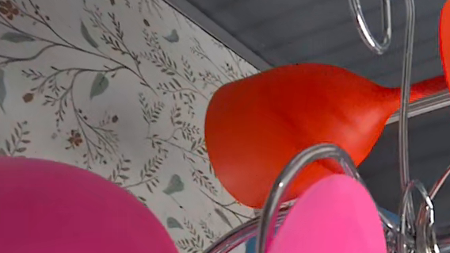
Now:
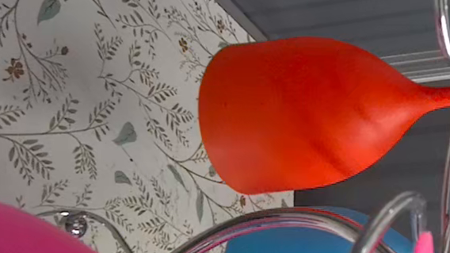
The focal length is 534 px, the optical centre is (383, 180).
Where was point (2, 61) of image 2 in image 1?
[64, 133]
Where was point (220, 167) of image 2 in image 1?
[235, 186]
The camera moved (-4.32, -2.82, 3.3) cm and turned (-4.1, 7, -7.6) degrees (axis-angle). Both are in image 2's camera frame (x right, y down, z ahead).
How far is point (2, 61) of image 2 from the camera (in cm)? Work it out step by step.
Match in image 1: (64, 133)
Lens distortion: small, but non-square pixels can throw off triangulation
Depth ≈ 37.9 cm
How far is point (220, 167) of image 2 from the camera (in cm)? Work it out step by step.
Match in image 1: (235, 186)
Lens distortion: small
Corrected for the turn = (235, 186) rotated by (4.1, -7, 7.6) degrees = (165, 122)
Disparity in x = 165 - 220 = -55 px
Pixels from centre = 165 - 383 = -218 px
Depth = (focal length * move right - pixels from centre * move ahead) / disparity = (534 * (-4.32) - (-218) * 3.3) / (-55) = (-2306.88 - (-719.4)) / (-55) = -1587.48 / (-55) = 28.9 cm
